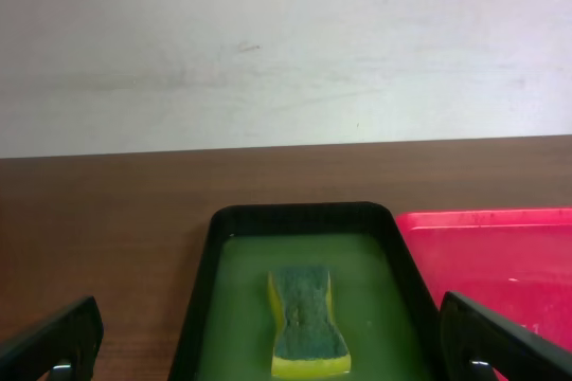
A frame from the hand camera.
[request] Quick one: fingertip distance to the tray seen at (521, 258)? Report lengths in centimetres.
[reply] Around 35.7 centimetres
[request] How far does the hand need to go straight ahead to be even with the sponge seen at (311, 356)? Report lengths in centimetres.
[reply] Around 9.3 centimetres
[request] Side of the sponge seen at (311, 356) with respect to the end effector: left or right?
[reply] Right
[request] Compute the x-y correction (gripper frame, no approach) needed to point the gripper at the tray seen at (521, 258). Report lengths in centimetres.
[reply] Right 25.3 centimetres and down 14.1 centimetres
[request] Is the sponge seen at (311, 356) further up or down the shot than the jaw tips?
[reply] Down
